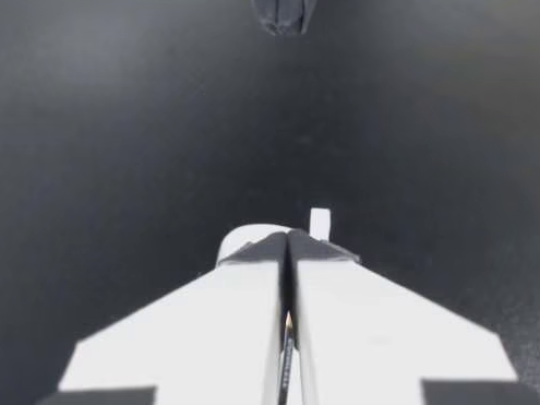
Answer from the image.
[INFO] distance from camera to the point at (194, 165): 0.346 m
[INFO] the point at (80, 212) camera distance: 0.334 m
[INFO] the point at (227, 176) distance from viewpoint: 0.343 m
